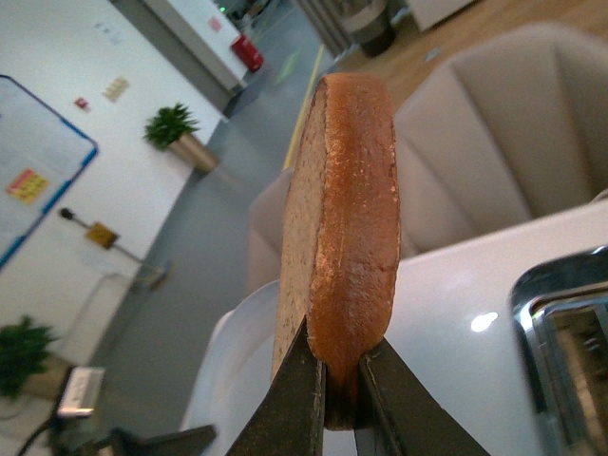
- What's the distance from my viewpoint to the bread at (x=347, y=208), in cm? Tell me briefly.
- From the viewpoint of this photo, the bread at (x=347, y=208) is 8.3 centimetres away.
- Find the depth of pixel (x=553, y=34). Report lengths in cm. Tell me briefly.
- Pixel (x=553, y=34) has a depth from the camera of 66.4 centimetres.
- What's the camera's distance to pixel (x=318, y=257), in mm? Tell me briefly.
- From the viewpoint of this photo, pixel (x=318, y=257) is 81 millimetres away.
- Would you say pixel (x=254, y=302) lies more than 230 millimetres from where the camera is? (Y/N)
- Y
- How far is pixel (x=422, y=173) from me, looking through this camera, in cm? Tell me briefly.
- Looking through the camera, pixel (x=422, y=173) is about 77.6 centimetres away.
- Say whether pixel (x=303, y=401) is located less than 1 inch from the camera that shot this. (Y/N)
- N
